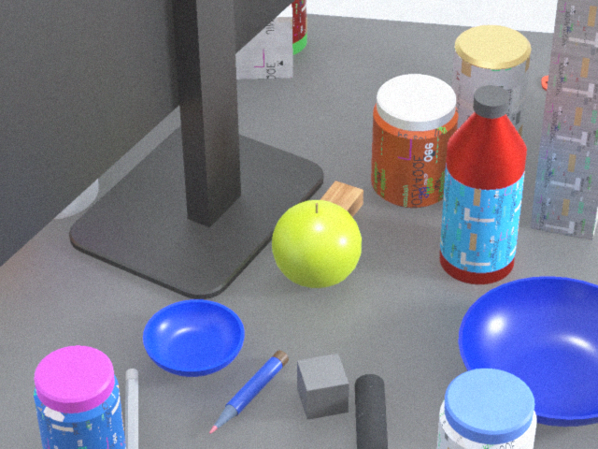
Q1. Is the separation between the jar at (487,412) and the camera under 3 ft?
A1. no

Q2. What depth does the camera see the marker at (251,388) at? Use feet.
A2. 4.3 ft

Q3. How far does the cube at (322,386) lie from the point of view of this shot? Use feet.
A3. 4.2 ft

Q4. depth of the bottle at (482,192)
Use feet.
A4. 4.4 ft

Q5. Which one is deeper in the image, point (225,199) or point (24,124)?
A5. point (225,199)

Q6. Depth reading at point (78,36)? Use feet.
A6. 4.0 ft

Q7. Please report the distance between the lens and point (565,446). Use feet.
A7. 4.1 ft

